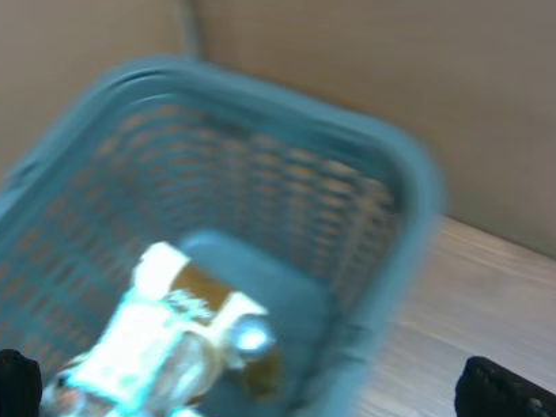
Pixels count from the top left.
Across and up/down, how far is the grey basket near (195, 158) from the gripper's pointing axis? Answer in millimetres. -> 52 mm left; 75 mm down.
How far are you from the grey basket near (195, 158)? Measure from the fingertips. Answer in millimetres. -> 389 mm.
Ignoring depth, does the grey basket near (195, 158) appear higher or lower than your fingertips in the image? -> Higher.
